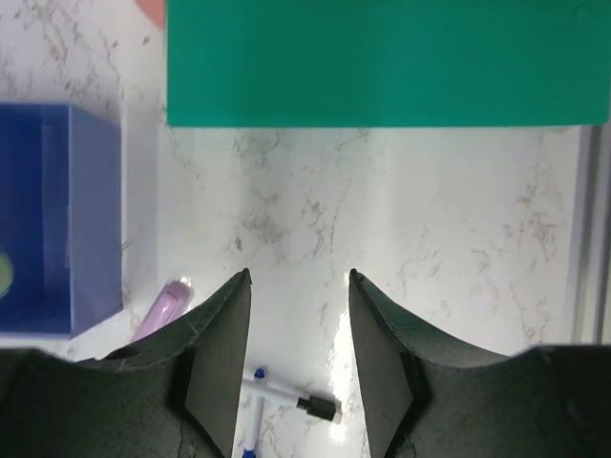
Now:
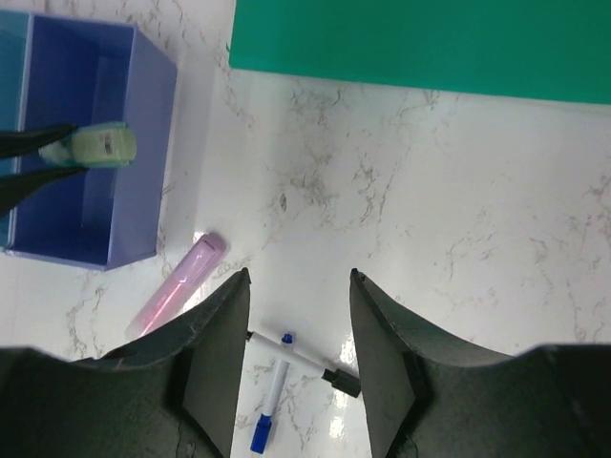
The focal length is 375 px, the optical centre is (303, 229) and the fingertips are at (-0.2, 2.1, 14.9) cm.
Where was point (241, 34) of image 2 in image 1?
[175, 95]
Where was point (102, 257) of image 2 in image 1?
[67, 321]
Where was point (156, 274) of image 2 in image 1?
[125, 328]
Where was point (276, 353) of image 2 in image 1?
[250, 389]
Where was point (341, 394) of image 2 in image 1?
[317, 420]
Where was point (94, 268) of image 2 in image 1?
[61, 337]
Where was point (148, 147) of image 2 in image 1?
[101, 204]
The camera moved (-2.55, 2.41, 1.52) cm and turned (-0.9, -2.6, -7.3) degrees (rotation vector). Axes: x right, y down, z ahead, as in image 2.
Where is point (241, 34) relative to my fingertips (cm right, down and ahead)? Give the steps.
Same point in image 1: (175, 95)
Lens distortion: small
With the camera's turn undone = (175, 95) rotated by (0.9, 2.6, 7.3) degrees = (211, 76)
Shift in y = 76 - 34 = 42 px
Pixels from centre = 76 - 229 = -153 px
Depth = (focal length * move down - pixels from centre * move ahead) / shift = (375 * 2.41 - (-153) * 1.52) / 42 = (903.75 - (-232.56)) / 42 = 1136.31 / 42 = 27.1 cm
Right of the camera ~ -4.6 cm
Down from the camera ~ -14.3 cm
Offset = (right, down, depth) - fingertips = (-4.6, -14.3, 27.1) - (-0.2, 2.1, 14.9) = (-4.4, -16.4, 12.2) cm
Between the fingers? no
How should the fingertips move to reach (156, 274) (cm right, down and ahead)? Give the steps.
Same point in image 1: (125, 328)
Lens distortion: small
With the camera's turn undone = (125, 328) rotated by (0.9, 2.6, 7.3) degrees = (136, 298)
Shift in y = 298 - 274 = 24 px
Pixels from centre = 298 - 229 = 69 px
Depth = (focal length * move down - pixels from centre * move ahead) / shift = (375 * 2.41 - 69 * 1.52) / 24 = (903.75 - 104.88) / 24 = 798.87 / 24 = 33.3 cm
Right of the camera = (x - centre x) * depth / focal length = (156 - 303) * 33.3 / 375 = -13.1 cm
Down from the camera = (y - centre y) * depth / focal length = (274 - 229) * 33.3 / 375 = 4.0 cm
Offset = (right, down, depth) - fingertips = (-13.1, 4.0, 33.3) - (-0.2, 2.1, 14.9) = (-12.9, 1.9, 18.4) cm
Between the fingers? no
